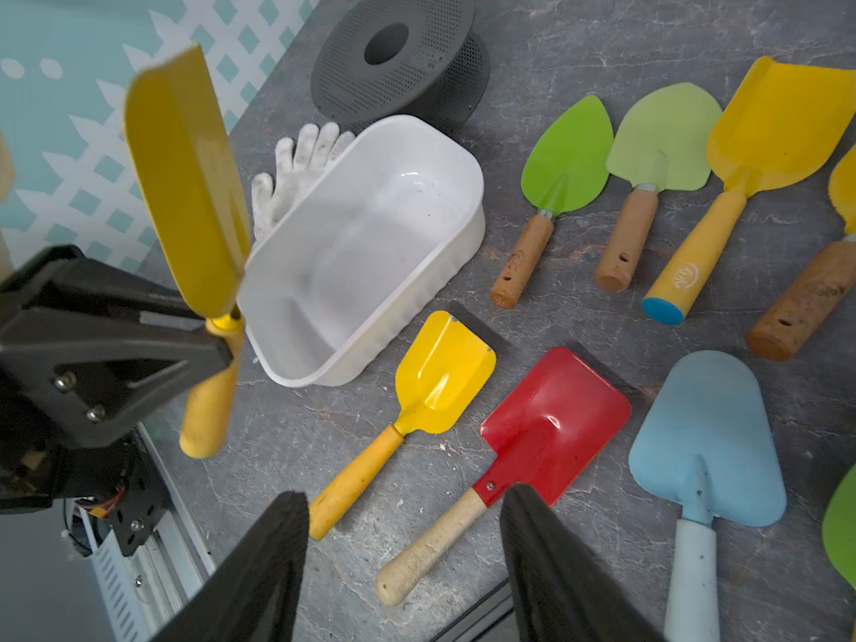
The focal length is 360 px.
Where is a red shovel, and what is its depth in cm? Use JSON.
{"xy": [564, 411], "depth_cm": 26.1}
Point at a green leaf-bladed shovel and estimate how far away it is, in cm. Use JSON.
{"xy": [564, 171], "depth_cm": 32.4}
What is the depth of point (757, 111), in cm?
26.6
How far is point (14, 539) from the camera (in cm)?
48.7
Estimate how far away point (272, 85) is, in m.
0.608
